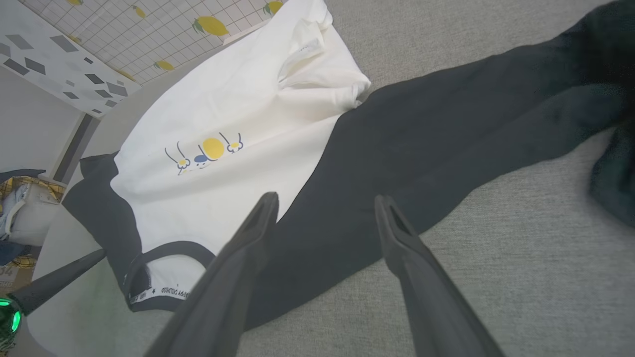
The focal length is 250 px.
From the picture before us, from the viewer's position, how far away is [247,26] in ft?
2.78

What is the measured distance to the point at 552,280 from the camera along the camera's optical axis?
12.5cm

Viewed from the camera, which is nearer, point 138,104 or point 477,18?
point 477,18

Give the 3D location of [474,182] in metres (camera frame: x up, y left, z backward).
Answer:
(-0.003, -0.100, -0.155)

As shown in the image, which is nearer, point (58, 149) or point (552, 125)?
point (552, 125)

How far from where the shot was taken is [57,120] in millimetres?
1501

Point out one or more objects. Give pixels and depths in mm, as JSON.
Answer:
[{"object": "lemon-print tiled panel", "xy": [149, 34], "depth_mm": 892}]

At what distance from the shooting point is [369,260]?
16.6 cm

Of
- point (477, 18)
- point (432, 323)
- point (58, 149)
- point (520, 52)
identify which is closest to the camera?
point (432, 323)

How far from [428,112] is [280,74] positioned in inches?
6.30

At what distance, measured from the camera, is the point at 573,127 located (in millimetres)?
135

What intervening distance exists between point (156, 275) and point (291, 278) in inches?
6.45

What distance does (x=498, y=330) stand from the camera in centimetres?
12.8

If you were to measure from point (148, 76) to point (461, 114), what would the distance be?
1.31 metres

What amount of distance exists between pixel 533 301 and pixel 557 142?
92 mm

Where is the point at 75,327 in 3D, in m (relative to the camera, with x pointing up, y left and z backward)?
(-0.199, 0.320, -0.303)

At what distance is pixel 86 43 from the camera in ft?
3.04

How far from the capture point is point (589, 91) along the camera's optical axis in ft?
0.43
